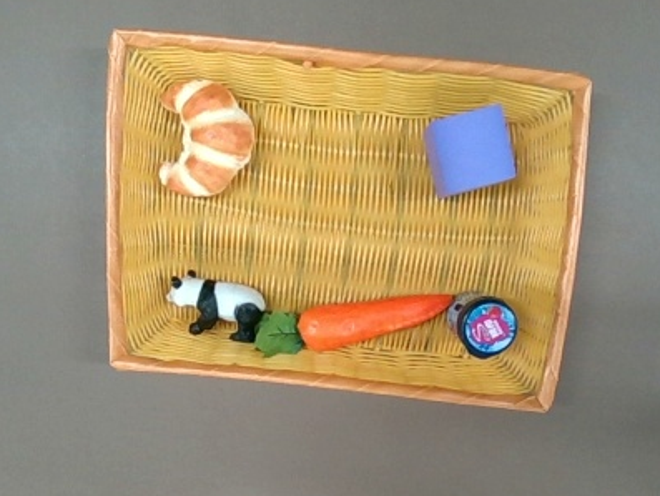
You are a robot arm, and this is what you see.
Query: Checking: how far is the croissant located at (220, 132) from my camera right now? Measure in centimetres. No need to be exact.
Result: 55 cm.
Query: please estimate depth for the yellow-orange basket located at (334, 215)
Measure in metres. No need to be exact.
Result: 0.60 m.
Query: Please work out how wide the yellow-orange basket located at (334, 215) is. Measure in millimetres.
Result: 279 mm.
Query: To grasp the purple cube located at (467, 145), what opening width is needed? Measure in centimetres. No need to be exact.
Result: 7 cm.
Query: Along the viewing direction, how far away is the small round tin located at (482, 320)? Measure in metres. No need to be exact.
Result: 0.53 m.
